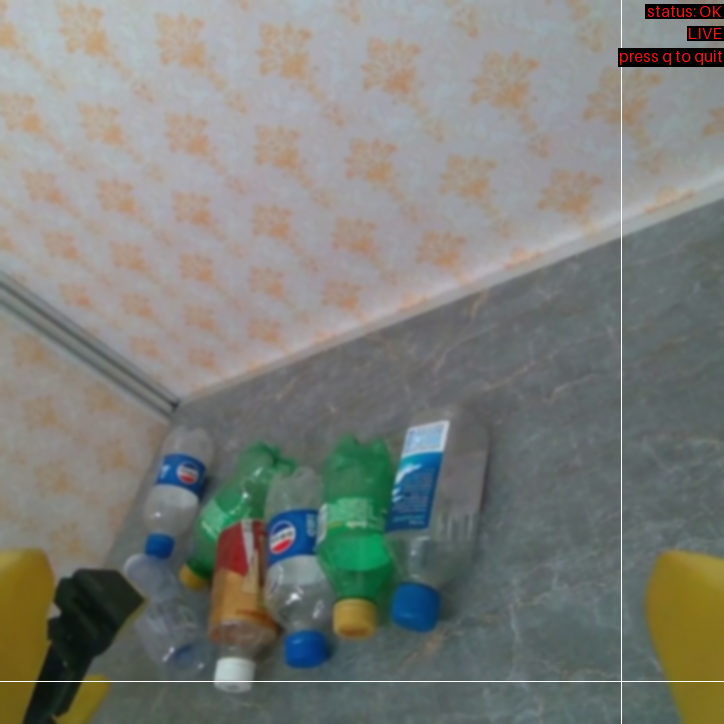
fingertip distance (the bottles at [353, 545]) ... 13.9 inches.
